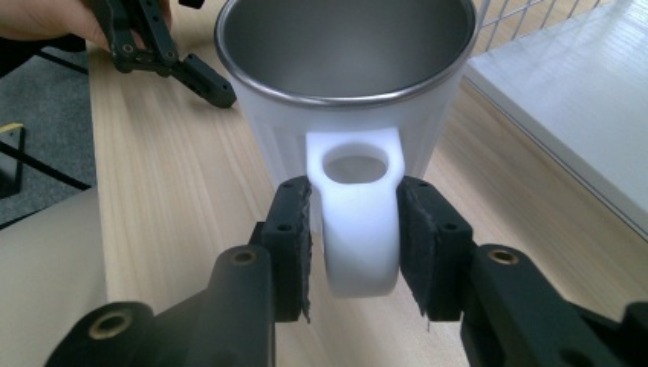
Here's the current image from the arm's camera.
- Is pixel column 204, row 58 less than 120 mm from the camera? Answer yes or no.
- No
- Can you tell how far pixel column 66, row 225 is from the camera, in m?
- 0.29 m
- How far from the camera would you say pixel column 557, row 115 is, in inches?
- 7 in
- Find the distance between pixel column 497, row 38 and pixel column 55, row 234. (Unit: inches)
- 16 in
